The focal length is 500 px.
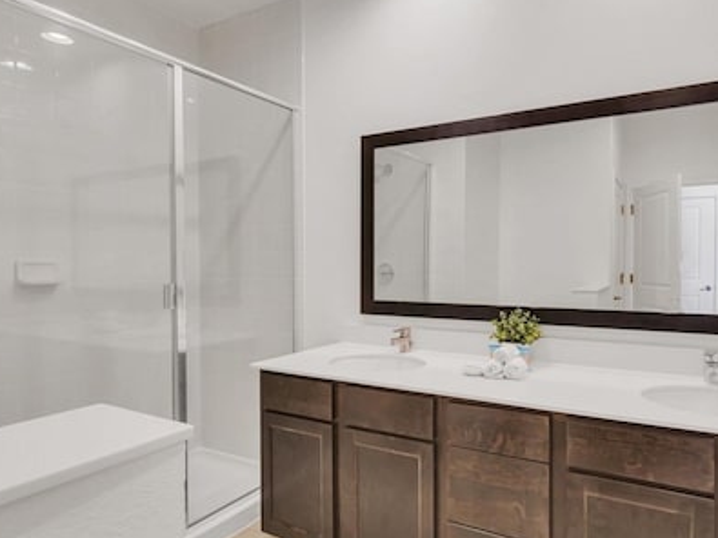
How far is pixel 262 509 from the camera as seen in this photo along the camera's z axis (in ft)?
7.24

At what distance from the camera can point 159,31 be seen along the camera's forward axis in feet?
10.3

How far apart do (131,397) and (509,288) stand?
1775 mm

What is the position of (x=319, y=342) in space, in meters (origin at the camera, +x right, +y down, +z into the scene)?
(-0.19, 0.39, 2.74)

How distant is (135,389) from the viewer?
248 cm

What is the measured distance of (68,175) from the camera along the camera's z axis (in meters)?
2.36

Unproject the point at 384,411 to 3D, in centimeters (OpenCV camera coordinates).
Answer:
(10, 52, 182)

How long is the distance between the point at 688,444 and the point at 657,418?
10 cm

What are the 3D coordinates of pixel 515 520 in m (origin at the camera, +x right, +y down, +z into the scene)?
(0.50, 0.79, 1.51)

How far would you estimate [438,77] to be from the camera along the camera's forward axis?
231 centimetres

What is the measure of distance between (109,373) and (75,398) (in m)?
0.16

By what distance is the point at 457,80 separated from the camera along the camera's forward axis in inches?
88.5

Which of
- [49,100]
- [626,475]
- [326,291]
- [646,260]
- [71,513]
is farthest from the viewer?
[326,291]

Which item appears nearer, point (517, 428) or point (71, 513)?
point (71, 513)

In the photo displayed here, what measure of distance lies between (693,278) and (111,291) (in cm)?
239

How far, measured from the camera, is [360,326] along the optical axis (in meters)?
2.56

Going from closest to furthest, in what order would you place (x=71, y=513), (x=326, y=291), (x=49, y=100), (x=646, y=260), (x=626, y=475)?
(x=71, y=513) → (x=626, y=475) → (x=646, y=260) → (x=49, y=100) → (x=326, y=291)

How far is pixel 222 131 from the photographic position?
2.71 m

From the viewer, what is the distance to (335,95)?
2691 millimetres

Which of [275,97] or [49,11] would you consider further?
[275,97]

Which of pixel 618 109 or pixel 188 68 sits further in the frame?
pixel 188 68

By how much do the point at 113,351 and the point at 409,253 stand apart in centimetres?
139

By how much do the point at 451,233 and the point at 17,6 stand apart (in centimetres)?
173
